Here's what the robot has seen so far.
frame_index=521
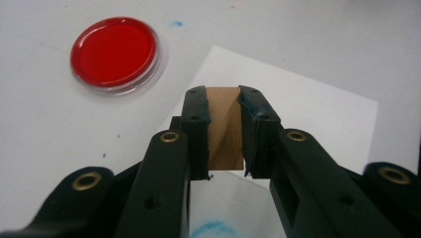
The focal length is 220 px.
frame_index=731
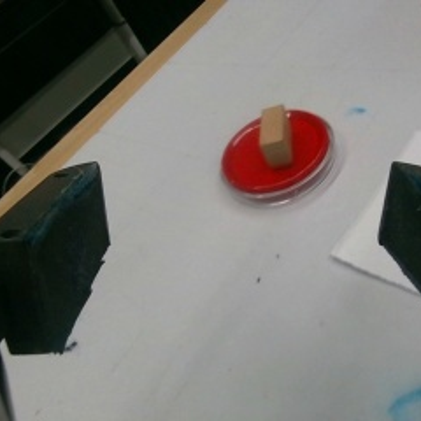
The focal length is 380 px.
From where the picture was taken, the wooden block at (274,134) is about 23.2 cm away.
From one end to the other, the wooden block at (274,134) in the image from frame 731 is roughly 4.0 cm.
